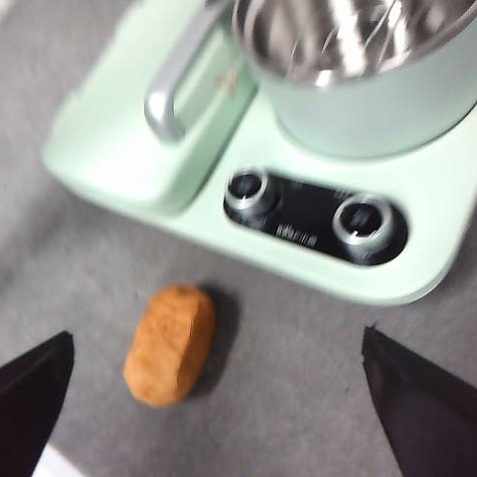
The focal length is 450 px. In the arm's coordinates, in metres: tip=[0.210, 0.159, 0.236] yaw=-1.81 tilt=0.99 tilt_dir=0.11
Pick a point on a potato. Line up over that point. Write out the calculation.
Potato: pixel (168, 352)
Going straight down, the gripper lands at: (369, 436)
Gap right in the picture ≈ -0.119 m
Gap up in the picture ≈ 0.053 m
Picture right, in the arm's axes = (cos(yaw), sin(yaw)) = (cos(-1.81), sin(-1.81)) = (-0.237, -0.972)
Picture up, in the arm's axes = (-sin(yaw), cos(yaw)) = (0.972, -0.237)
Move = gap right · picture right + gap up · picture up = -0.119 · (-0.237, -0.972) + 0.053 · (0.972, -0.237) = (0.080, 0.103) m
Goal = tip + move = (0.210, 0.159) + (0.080, 0.103) = (0.290, 0.262) m
Length of the move = √(0.080² + 0.103²) = 0.130 m
Already lined up (within 0.02 m)? 0.130 ≥ 0.02, so no
